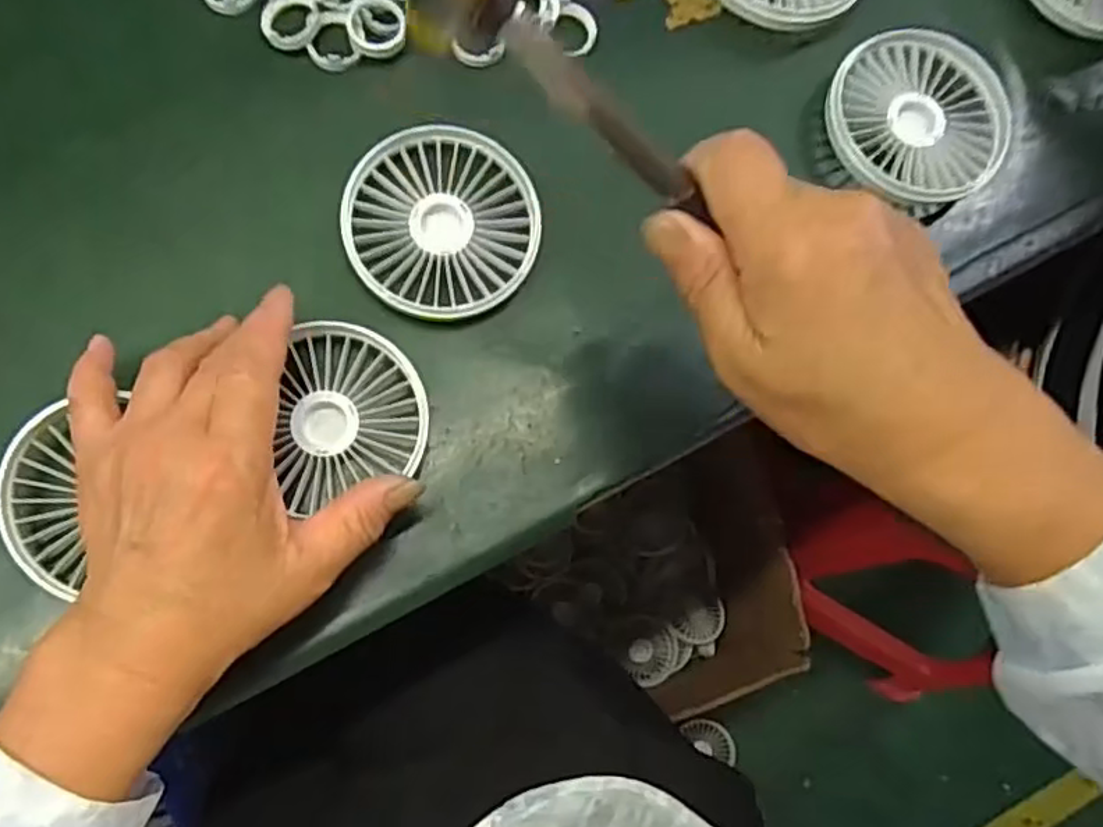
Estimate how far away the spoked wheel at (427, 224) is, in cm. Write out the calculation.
Endpoints: (338, 224), (542, 224)
True size: about 9.2 cm
Apparent size = 542 - 338 = 204 px
Focal length: about 810 px
Distance from the camera = focal length * true size / apparent size = 810 * 9.2 / 204 = 36.5 cm
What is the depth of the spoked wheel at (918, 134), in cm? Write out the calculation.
Endpoints: (823, 122), (1012, 122)
True size: about 9.1 cm
Apparent size = 1012 - 823 = 189 px
Distance from the camera = focal length * true size / apparent size = 810 * 9.1 / 189 = 39.0 cm
